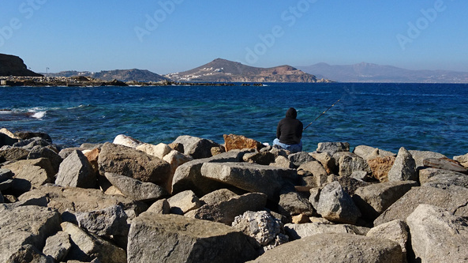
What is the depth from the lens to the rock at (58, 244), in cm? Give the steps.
Edges: (67, 233), (54, 259)
Physical size across the line of sight ≈ 25.4 cm
Size in the image = √((67 − 54)² + (259 − 233)²) = 29 px
Focal length ≈ 410 px
Depth = focal length × physical size / size in the image = 410 × 25.4 / 29 = 359.1 cm
